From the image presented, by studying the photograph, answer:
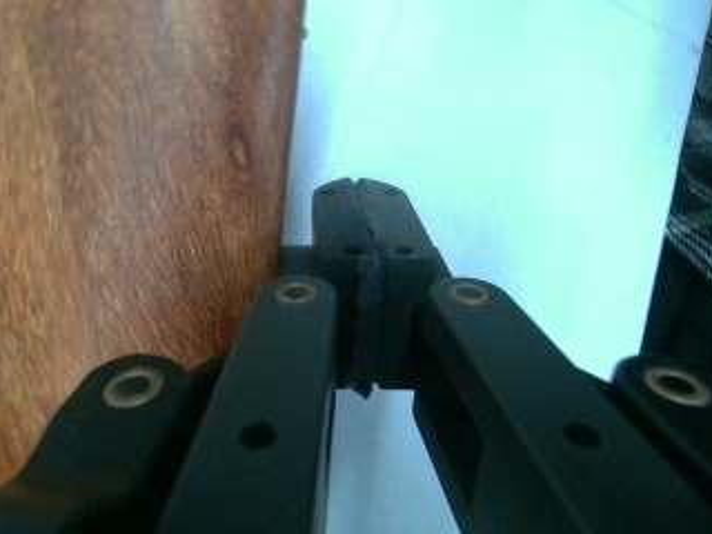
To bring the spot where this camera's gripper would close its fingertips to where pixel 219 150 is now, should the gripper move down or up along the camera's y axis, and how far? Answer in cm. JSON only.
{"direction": "up", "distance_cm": 1.8}

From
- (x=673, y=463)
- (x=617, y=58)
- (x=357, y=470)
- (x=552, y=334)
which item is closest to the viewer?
(x=673, y=463)

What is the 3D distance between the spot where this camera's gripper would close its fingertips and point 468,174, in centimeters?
5.9

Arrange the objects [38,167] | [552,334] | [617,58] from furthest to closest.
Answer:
1. [617,58]
2. [552,334]
3. [38,167]

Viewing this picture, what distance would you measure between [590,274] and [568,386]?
0.103 metres

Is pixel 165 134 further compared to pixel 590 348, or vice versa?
pixel 590 348

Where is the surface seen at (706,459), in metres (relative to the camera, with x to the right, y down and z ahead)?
(0.038, 0.021, 0.055)

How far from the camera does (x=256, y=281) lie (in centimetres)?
9.5

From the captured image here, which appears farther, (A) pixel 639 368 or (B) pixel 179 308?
(B) pixel 179 308

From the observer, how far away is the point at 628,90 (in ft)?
0.561

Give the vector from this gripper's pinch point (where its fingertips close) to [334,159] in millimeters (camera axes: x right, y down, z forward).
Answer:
(-3, -26, 29)

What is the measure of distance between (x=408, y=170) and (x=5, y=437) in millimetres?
116

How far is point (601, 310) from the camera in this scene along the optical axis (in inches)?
6.04

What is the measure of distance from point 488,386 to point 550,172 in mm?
113

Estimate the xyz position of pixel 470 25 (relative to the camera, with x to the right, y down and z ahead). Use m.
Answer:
(0.036, -0.078, 0.157)

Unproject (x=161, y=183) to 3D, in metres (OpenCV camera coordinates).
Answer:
(-0.037, -0.016, 0.089)

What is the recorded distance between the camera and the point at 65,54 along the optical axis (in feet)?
0.284

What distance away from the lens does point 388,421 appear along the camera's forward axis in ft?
0.424

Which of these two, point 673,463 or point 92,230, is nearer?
point 673,463

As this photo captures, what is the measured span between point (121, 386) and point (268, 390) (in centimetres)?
2.1

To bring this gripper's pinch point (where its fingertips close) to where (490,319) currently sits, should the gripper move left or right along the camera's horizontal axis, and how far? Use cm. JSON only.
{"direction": "right", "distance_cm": 2.4}

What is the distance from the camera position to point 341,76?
14.1cm

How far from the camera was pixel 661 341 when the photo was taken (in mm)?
184

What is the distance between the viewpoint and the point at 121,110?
0.088 m

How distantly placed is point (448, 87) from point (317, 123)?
0.145ft

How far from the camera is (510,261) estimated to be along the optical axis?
0.483ft

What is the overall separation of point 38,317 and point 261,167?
0.167 feet
